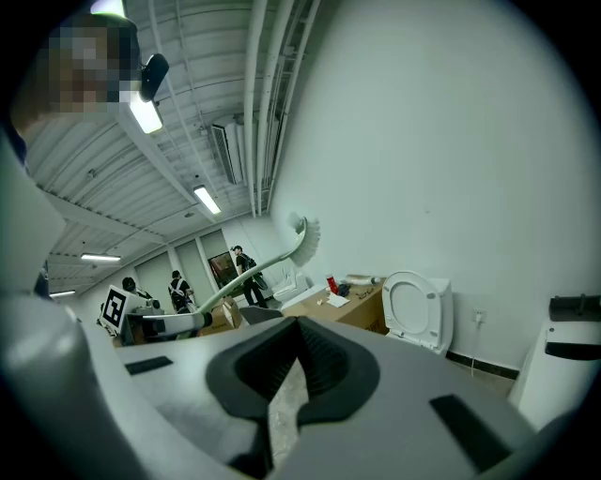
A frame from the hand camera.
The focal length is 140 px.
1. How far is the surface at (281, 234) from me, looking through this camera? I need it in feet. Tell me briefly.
Close to 12.0 ft.
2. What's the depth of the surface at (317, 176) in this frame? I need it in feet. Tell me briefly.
Somewhere near 4.4 ft.
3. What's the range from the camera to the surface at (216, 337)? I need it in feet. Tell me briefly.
Its depth is about 0.2 ft.
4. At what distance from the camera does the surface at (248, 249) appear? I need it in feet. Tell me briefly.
The depth is 12.4 ft.
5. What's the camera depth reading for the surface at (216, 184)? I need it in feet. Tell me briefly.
Depth: 7.7 ft.
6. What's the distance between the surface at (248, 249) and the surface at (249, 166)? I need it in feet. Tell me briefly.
My estimate is 8.0 ft.
